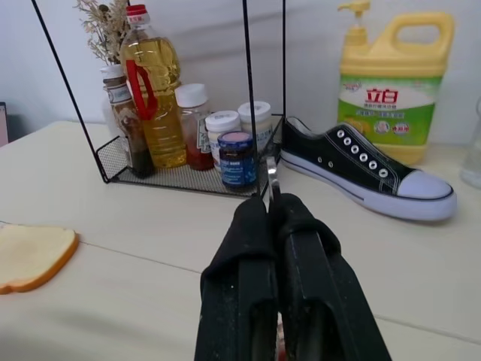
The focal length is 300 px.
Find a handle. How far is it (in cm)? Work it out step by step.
Pixel: (146, 112)
Edges: (132, 60), (151, 117)
Span in pixels = √((151 − 132)² + (117 − 60)²) = 60 px
True span ≈ 9.3 cm
Distance from the camera = focal length × true span ÷ span in pixels = 300 × 9.3 ÷ 60 = 46.5 cm
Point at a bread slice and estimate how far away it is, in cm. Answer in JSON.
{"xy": [34, 252], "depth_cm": 37.9}
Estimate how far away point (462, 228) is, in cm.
35.8
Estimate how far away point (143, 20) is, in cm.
44.4
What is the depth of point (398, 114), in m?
0.436
